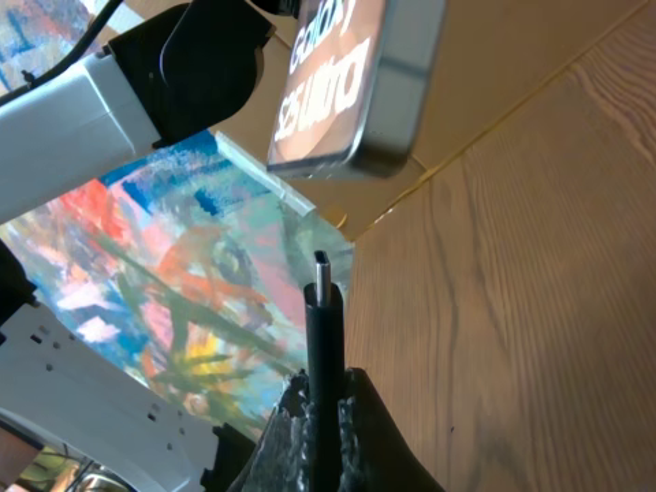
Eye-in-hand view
* **TCP correction for the phone at (366, 40):** 1 cm to the right, 7 cm up.
* **distance from camera to the phone at (366, 40):** 6 cm.
